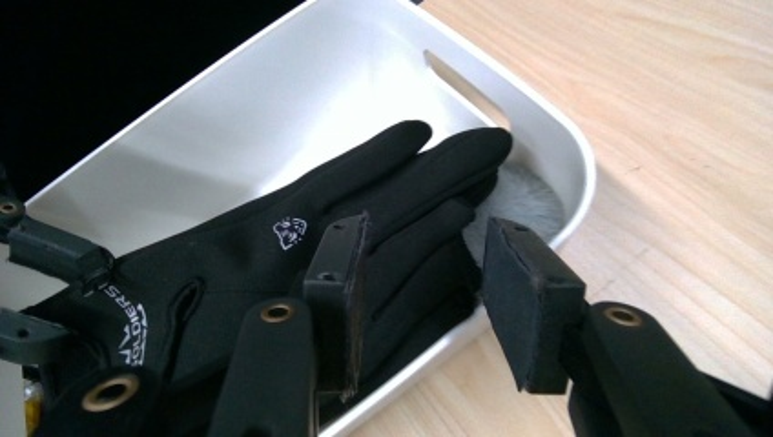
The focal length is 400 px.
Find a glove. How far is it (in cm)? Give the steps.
Position in the image: (159, 321)
Edges: (45, 374), (507, 152)
Size in the image = √((507 - 45)² + (374 - 152)²) = 513 px
Actual size ≈ 20.2 cm
Distance from the camera = focal length · actual size / size in the image = 400 · 20.2 / 513 = 15.8 cm
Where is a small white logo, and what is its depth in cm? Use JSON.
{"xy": [290, 226], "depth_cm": 17.1}
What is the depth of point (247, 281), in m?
0.163
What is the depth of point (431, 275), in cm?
13.8
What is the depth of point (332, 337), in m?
0.073
